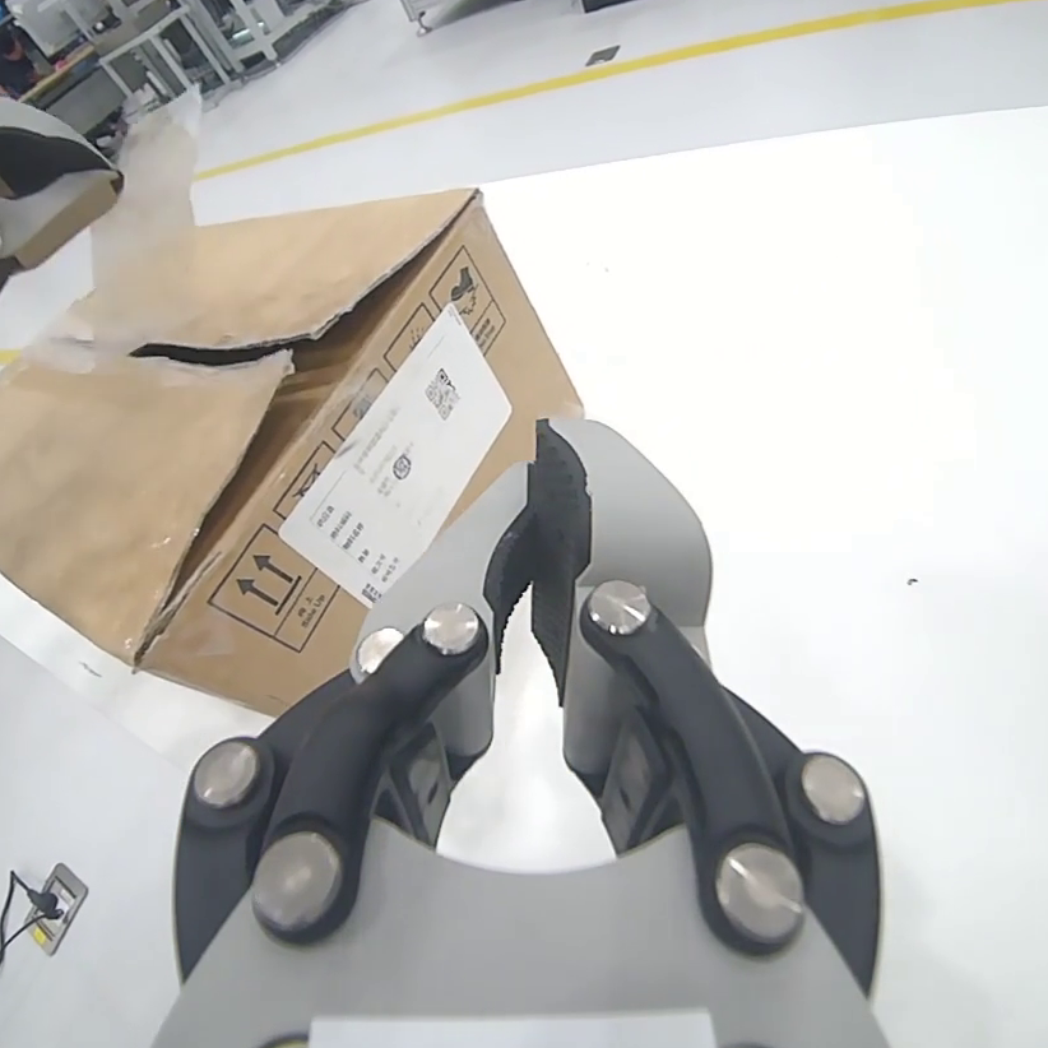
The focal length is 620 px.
### I'd like the real length of the white label at (388, 492), please. Measure in metres.
0.125 metres

